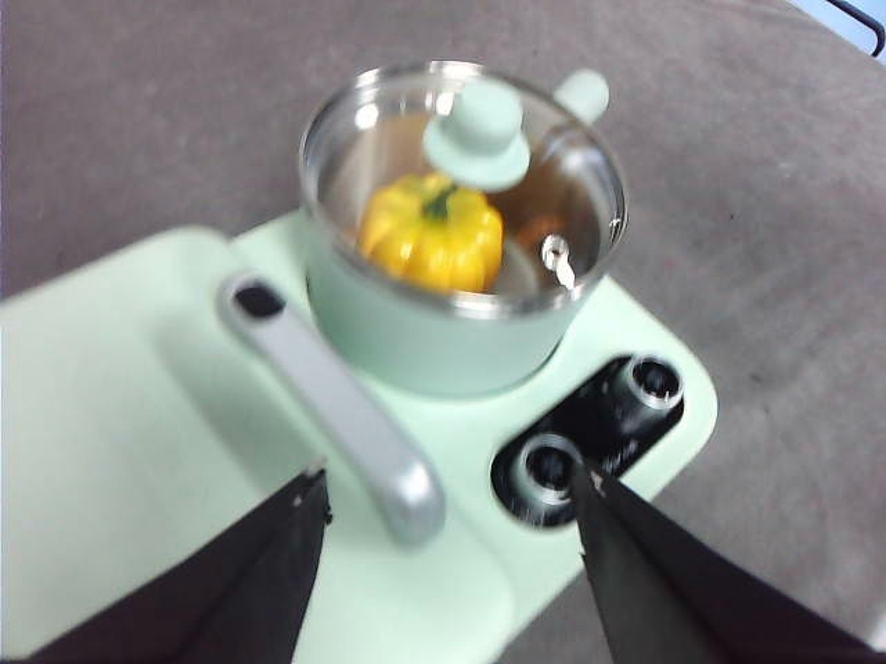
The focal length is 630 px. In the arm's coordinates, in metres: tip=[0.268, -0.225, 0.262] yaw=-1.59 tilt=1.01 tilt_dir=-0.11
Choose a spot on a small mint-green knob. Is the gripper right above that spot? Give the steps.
Small mint-green knob: pixel (475, 144)
Where the gripper would land: (403, 645)
Error right in the picture ~ 0.017 m
Error up in the picture ~ 0.187 m
Picture right, in the arm's axes = (cos(yaw), sin(yaw)) = (cos(-1.59), sin(-1.59)) = (-0.019, -1.000)
Picture up, in the arm's axes = (-sin(yaw), cos(yaw)) = (1.000, -0.019)
Move = error right * picture right + error up * picture up = 0.017 * (-0.019, -1.000) + 0.187 * (1.000, -0.019) = (0.187, -0.021) m
New position = tip + move = (0.268, -0.225) + (0.187, -0.021) = (0.455, -0.246) m
Length of the move = sqrt(0.187**2 + (-0.021)**2) = 0.188 m
Lined up (within 0.02 m)? 0.188 >= 0.02, so no
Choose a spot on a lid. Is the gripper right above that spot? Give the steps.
Lid: pixel (435, 125)
Where the gripper would land: (403, 645)
Error right in the picture ~ 0.000 m
Error up in the picture ~ 0.208 m
Picture right, in the arm's axes = (cos(yaw), sin(yaw)) = (cos(-1.59), sin(-1.59)) = (-0.019, -1.000)
Picture up, in the arm's axes = (-sin(yaw), cos(yaw)) = (1.000, -0.019)
Move = error right * picture right + error up * picture up = 0.000 * (-0.019, -1.000) + 0.208 * (1.000, -0.019) = (0.208, -0.004) m
New position = tip + move = (0.268, -0.225) + (0.208, -0.004) = (0.476, -0.229) m
Length of the move = sqrt(0.208**2 + (-0.004)**2) = 0.208 m
Lined up (within 0.02 m)? 0.208 >= 0.02, so no
